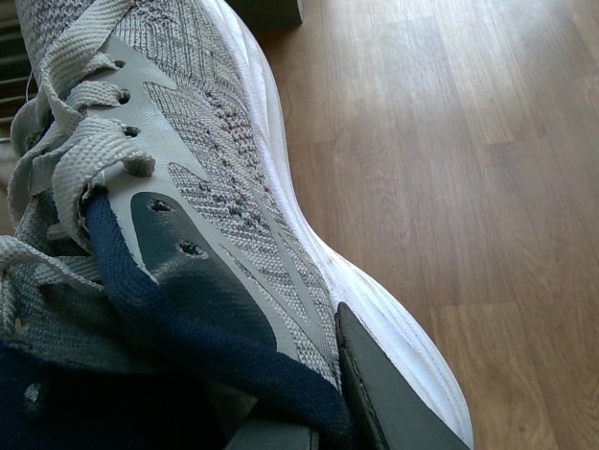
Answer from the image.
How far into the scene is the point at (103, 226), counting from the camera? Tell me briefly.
It's about 2.7 inches away.
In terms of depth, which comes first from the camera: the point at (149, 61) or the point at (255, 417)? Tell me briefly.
The nearer one is the point at (255, 417).
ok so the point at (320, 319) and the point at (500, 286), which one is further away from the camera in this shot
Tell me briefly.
I'd go with the point at (500, 286).
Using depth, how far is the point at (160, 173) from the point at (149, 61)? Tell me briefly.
I get 1.9 inches.
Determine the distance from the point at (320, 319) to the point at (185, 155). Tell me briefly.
~1.9 inches
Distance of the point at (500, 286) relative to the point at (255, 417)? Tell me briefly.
Somewhere around 19.9 inches.
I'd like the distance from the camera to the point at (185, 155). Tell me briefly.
Depth: 3.4 inches.
